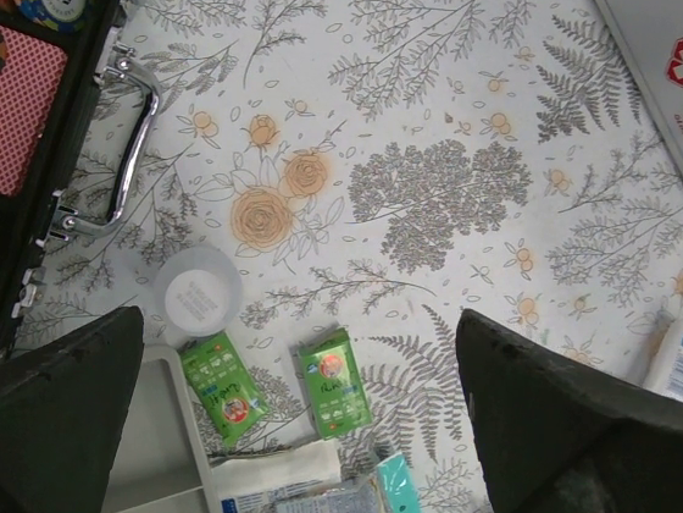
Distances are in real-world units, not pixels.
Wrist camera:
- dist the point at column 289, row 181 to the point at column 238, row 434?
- about 162 mm
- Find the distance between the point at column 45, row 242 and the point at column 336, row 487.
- about 238 mm
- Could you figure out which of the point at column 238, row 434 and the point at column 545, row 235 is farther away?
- the point at column 545, row 235
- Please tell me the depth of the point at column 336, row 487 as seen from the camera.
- about 349 mm
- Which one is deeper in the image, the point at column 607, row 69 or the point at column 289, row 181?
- the point at column 607, row 69
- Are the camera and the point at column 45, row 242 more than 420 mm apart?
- no
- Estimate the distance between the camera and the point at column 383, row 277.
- about 358 mm
